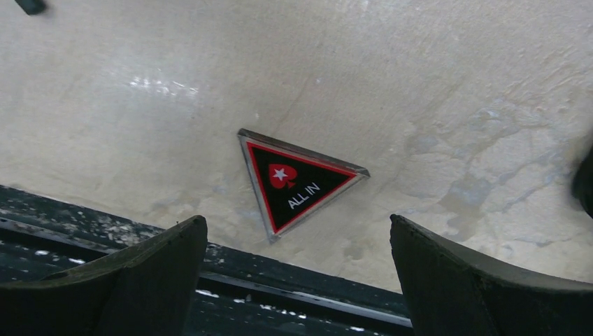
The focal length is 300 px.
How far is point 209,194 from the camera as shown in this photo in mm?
172

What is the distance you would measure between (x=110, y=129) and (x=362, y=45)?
0.13 metres

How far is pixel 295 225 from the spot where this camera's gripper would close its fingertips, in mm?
29

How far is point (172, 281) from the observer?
0.355 ft

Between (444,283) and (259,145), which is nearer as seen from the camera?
(444,283)

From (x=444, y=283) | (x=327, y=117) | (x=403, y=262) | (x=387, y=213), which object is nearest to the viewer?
(x=444, y=283)

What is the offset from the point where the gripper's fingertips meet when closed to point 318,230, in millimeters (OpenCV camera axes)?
(12, 9, 36)

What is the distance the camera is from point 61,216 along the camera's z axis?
17.9cm

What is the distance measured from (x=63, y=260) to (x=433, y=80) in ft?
0.79

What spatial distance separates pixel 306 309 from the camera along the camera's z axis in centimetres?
21.6

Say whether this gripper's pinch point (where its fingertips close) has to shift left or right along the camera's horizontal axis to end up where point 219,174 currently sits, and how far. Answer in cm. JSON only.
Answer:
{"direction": "left", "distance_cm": 4.3}

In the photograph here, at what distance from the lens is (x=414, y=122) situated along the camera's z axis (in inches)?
5.99

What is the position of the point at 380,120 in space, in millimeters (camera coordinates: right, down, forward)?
(39, -26, 152)

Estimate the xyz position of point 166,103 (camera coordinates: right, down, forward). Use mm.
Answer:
(-66, -33, 147)

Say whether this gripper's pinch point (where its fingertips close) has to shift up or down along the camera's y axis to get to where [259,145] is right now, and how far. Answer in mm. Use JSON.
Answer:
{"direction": "up", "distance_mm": 39}

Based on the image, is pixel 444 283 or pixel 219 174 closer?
pixel 444 283

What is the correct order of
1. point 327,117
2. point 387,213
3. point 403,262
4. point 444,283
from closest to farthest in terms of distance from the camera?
point 444,283, point 403,262, point 327,117, point 387,213

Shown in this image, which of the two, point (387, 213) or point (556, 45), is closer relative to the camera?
point (556, 45)

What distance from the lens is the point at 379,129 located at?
154 millimetres

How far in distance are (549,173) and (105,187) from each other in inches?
9.75

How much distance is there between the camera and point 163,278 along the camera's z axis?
101mm

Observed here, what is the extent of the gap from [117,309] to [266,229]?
109 millimetres

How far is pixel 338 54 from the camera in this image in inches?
5.39

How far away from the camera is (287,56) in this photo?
0.14 metres

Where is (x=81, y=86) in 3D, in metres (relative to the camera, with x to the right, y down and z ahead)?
(-0.105, -0.041, 0.142)

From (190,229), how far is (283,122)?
67 mm
